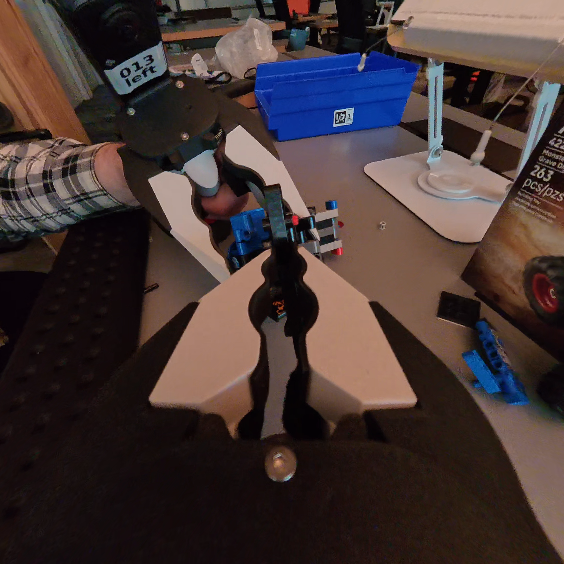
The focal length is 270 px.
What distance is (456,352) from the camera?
0.219 m

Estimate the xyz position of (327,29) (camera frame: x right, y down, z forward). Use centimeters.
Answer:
(78.0, -428.9, 448.8)

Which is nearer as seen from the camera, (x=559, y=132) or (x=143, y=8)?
(x=143, y=8)

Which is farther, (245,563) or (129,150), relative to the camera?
(129,150)

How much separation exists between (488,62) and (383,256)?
204 millimetres

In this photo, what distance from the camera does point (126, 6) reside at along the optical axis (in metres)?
0.127

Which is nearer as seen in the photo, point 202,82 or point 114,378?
point 114,378

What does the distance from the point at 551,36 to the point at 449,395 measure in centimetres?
29.5

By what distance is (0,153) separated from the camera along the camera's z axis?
0.333 m

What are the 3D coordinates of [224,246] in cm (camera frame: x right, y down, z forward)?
(-7.0, -4.4, 33.3)

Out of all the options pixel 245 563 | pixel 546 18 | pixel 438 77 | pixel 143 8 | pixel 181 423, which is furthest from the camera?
pixel 438 77

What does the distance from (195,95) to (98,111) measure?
15.342 feet

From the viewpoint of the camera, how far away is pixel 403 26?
0.311 meters

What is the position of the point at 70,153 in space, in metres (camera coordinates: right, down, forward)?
(-0.257, -0.158, 0.330)

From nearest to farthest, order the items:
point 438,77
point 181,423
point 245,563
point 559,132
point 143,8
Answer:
point 245,563
point 181,423
point 143,8
point 559,132
point 438,77

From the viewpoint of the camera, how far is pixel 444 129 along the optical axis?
0.532 metres

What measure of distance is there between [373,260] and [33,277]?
2.069 feet

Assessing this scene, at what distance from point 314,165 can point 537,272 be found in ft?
1.156

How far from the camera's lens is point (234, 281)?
104mm

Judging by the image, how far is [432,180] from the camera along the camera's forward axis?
0.382 metres

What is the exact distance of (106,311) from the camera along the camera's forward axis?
248 millimetres

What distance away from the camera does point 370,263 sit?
0.294 meters

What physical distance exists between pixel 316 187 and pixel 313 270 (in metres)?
0.336
